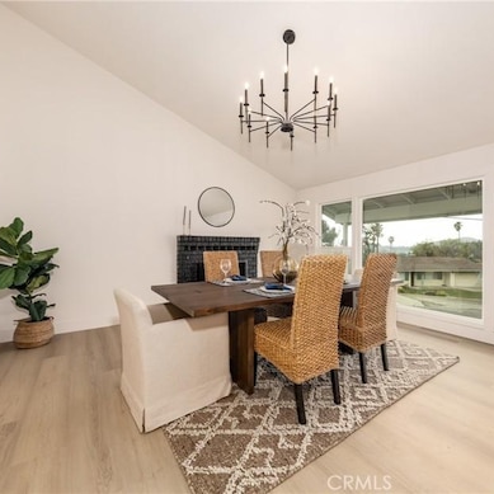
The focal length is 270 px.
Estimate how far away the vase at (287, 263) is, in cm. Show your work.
Opposite edges: (290, 245), (280, 283)
Actual size ≈ 33.6 cm
Size in pixels = √((290 - 280)² + (283 - 245)²) = 39 px
Depth = focal length × actual size / size in pixels = 270 × 33.6 / 39 = 232.6 cm
